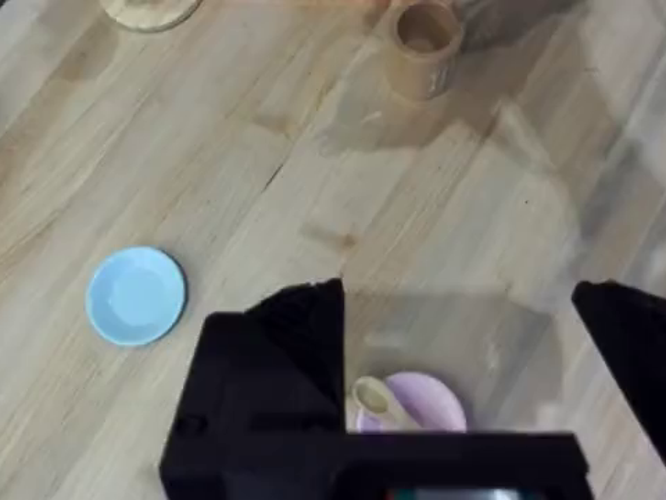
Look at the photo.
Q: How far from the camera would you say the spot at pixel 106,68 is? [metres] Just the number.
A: 0.459
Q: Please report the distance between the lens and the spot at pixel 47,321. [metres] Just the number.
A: 0.414
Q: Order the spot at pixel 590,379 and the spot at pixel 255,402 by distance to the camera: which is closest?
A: spot at pixel 255,402
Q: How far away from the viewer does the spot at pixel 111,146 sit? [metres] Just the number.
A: 0.442
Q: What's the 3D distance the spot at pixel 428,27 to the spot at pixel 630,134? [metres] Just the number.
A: 0.188
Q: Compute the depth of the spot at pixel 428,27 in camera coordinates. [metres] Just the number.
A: 0.404
